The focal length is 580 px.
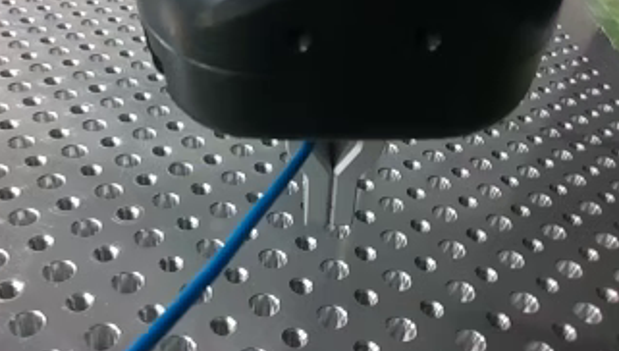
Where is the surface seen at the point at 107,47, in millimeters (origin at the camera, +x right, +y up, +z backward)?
(-103, 65, -295)

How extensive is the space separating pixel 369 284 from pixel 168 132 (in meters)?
0.107

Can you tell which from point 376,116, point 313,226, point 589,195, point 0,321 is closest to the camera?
point 376,116

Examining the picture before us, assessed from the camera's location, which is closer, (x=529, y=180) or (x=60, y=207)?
(x=60, y=207)

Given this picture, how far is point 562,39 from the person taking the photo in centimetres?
41.2

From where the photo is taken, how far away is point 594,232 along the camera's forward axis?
0.225m

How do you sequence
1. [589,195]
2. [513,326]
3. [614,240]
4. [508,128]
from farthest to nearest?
[508,128] > [589,195] > [614,240] > [513,326]

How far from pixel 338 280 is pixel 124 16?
0.223 metres

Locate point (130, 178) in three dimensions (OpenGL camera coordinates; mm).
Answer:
(-64, -1, -208)

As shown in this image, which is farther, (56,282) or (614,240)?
(614,240)

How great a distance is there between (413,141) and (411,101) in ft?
0.583

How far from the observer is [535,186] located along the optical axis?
0.806 ft

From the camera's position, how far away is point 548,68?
0.359m

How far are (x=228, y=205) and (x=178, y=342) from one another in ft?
0.201

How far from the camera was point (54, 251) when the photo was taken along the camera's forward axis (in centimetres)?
17.3

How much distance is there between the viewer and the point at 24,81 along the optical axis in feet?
0.830

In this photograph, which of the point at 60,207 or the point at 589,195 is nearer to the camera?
the point at 60,207

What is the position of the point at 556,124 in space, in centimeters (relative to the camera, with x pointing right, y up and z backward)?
(12.2, 2.5, -29.6)

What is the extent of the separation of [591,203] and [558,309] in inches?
2.84

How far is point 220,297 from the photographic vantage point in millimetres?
168

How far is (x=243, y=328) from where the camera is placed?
16.0 cm

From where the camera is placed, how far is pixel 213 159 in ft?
0.751

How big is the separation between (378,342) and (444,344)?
19mm
